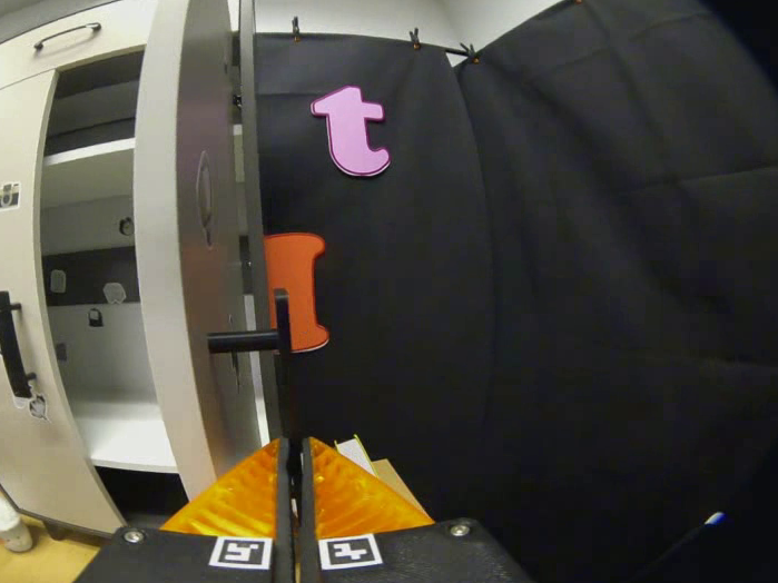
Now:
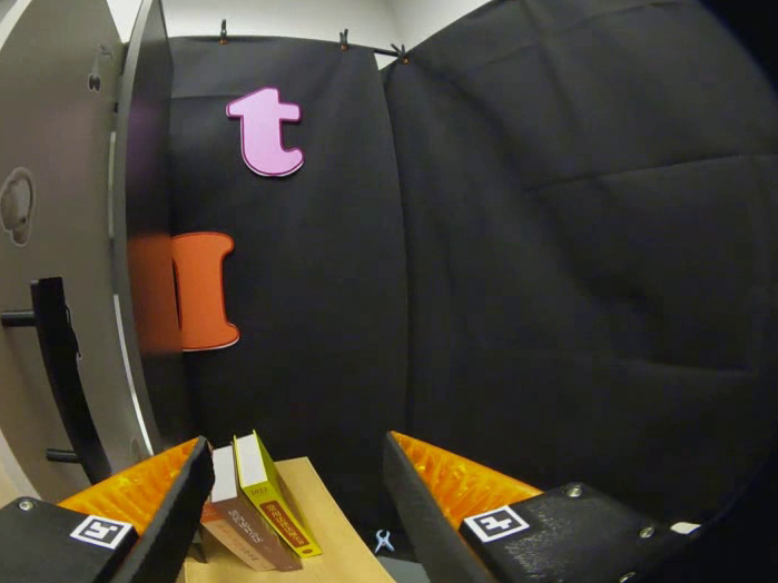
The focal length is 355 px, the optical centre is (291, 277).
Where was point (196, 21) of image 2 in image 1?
[264, 18]
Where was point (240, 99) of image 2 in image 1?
[324, 97]
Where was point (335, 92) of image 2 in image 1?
[413, 92]
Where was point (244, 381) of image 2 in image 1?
[333, 382]
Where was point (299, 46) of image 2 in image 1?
[373, 44]
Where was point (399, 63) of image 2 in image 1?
[469, 63]
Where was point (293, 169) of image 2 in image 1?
[380, 169]
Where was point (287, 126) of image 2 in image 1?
[372, 125]
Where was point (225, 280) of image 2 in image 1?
[316, 282]
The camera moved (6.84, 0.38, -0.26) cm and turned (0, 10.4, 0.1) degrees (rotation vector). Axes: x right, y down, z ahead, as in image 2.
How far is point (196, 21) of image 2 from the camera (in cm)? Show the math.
In image 1: (264, 18)
Lens distortion: too large to triangulate
Depth ≈ 85.7 cm
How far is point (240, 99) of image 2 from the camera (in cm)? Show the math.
In image 1: (324, 97)
Lens distortion: too large to triangulate
Depth ≈ 85.8 cm
